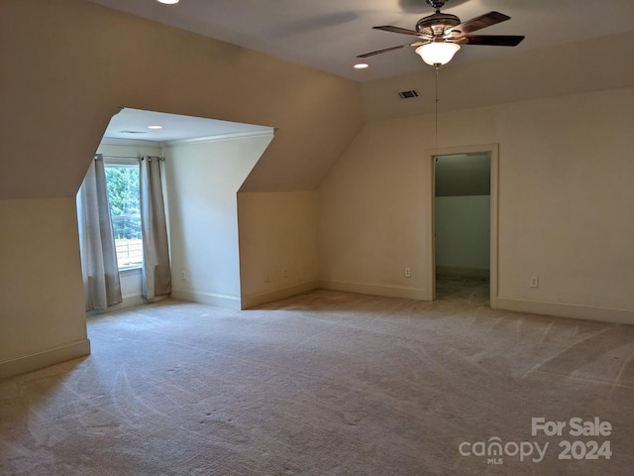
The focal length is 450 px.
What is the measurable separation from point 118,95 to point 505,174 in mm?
4199

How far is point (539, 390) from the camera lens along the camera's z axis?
3275 millimetres

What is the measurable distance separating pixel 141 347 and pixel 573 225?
4.73 metres

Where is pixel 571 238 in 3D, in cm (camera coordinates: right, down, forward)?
(281, 1, 495)

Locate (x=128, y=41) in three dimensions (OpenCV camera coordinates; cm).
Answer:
(-136, -141, 322)

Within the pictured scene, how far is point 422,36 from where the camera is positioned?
298cm

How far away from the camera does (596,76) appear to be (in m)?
4.48

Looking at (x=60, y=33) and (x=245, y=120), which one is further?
(x=245, y=120)

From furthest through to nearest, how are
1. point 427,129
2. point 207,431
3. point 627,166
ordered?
point 427,129
point 627,166
point 207,431

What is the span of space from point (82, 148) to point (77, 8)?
1.29 meters

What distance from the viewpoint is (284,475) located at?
93.9 inches

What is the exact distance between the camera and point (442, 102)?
5.44 metres

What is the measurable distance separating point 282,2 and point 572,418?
329 centimetres

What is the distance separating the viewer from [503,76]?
477cm

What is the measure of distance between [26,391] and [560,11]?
492cm

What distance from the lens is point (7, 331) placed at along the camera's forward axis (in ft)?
12.2

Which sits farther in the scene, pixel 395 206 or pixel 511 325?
pixel 395 206

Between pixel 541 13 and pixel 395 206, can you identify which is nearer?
pixel 541 13

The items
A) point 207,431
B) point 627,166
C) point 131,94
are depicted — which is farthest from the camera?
point 627,166

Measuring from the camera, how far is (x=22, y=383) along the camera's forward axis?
362 cm

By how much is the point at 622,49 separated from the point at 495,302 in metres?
2.92

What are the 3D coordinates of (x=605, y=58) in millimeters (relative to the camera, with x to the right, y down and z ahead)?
(2718, -1692, 4215)

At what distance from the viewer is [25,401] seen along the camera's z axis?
3312mm
